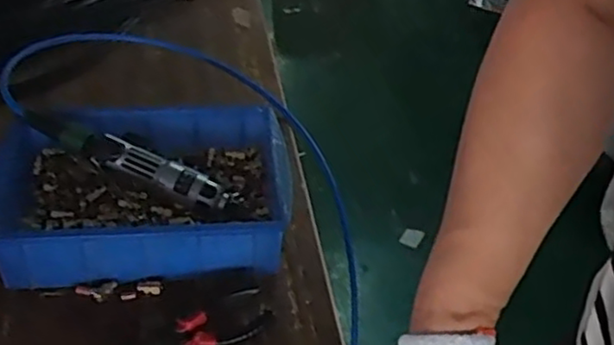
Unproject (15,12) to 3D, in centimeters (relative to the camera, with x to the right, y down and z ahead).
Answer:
(-42.6, -23.5, 101.6)

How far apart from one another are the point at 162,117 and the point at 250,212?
15.1 centimetres

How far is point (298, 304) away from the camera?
27.66 inches

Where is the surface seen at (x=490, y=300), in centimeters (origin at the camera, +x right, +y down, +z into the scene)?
(11.2, 7.8, 41.9)

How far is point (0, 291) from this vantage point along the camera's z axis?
672 millimetres

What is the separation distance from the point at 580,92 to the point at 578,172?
5.2 cm

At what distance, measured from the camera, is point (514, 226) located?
41.7cm

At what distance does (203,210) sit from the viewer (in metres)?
0.728

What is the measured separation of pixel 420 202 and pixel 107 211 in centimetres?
128.5

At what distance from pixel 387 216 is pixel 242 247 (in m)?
1.207

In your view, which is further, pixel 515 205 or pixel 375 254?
pixel 375 254

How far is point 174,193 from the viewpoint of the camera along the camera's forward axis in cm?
72.7

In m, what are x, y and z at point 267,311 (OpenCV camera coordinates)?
(-0.039, 0.137, 0.678)

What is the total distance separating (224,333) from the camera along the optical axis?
65.2 cm

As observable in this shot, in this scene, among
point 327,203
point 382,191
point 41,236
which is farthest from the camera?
point 382,191

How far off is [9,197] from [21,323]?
15.2 cm

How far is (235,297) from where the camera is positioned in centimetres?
67.4

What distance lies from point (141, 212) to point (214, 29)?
0.420m

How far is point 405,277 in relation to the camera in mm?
1775

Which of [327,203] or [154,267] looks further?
[327,203]

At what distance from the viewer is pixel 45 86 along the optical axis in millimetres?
934

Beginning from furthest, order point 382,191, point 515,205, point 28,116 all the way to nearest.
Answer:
point 382,191 > point 28,116 > point 515,205
